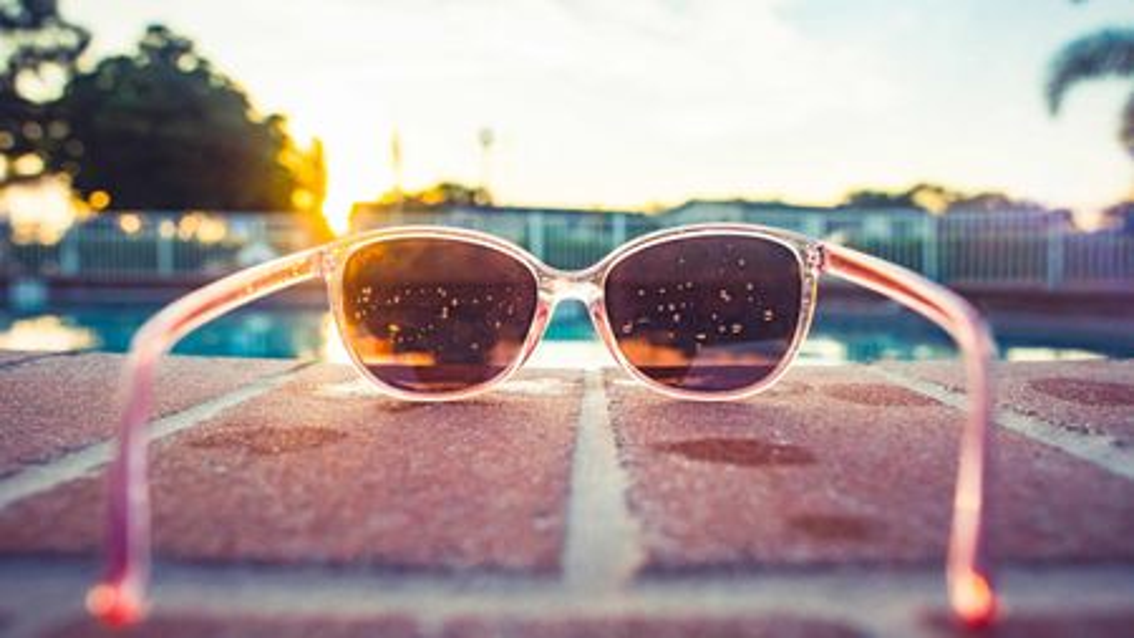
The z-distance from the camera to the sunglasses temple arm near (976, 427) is 149 mm.
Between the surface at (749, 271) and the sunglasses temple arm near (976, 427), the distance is 161 mm.
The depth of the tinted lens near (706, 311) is 309 mm.
